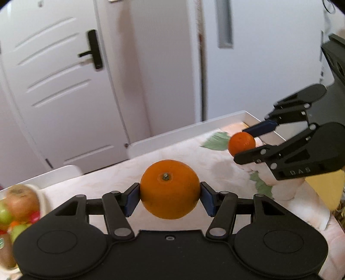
3 cm wide hole, the large orange located at (170,189) pass or not
Yes or no?
No

which of the large orange located at (170,189) and the floral tablecloth located at (215,163) does the camera see from farther away
Reply in plain English.
It's the floral tablecloth.

I want to know how far the large orange located at (170,189) is from the tangerine located at (239,141). Reply in plain English.
About 11 cm.

Give the depth of the tangerine located at (239,141) relative to the camera. Reply in plain English.
Approximately 19 cm.

